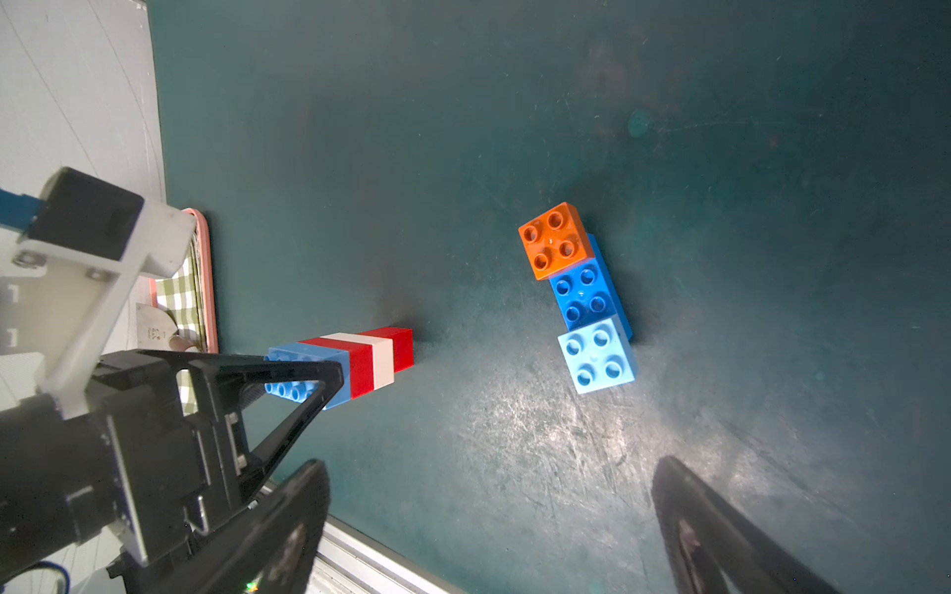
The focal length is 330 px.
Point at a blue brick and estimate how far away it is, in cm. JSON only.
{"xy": [596, 349], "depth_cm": 17.9}
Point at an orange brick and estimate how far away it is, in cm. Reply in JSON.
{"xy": [556, 242], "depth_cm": 18.8}
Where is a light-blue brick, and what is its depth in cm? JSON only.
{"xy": [295, 390], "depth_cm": 20.6}
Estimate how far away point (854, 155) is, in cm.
15.4
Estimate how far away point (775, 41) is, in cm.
16.6
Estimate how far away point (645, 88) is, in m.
0.196
